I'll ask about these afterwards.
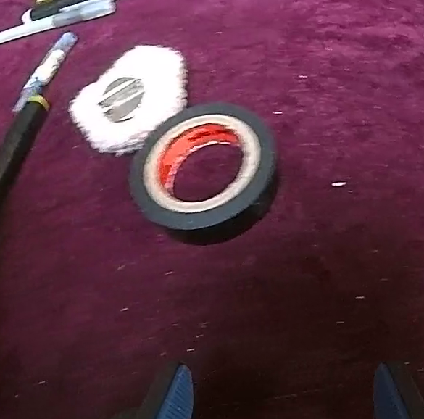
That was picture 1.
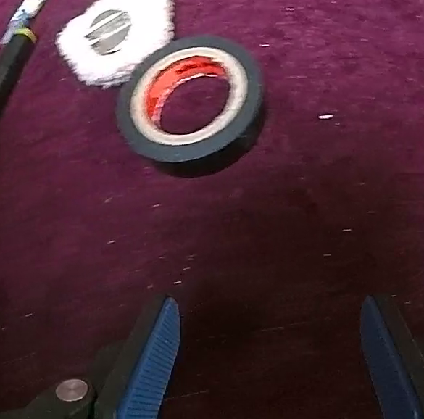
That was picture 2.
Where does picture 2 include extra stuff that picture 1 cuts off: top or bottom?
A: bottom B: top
A

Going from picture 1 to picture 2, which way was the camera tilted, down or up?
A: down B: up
A

